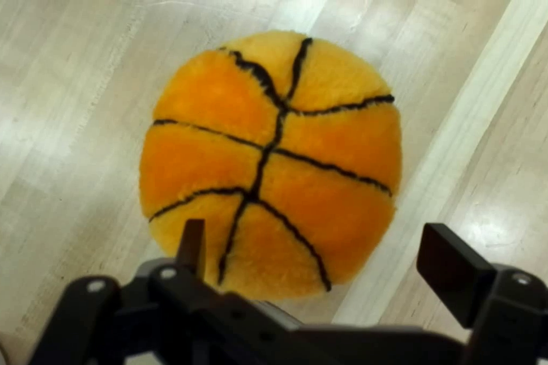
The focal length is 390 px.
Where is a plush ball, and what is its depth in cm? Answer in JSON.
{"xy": [271, 154], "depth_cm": 16.4}
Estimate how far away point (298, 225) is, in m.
0.164
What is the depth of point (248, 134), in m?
0.166
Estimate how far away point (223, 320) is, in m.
0.087
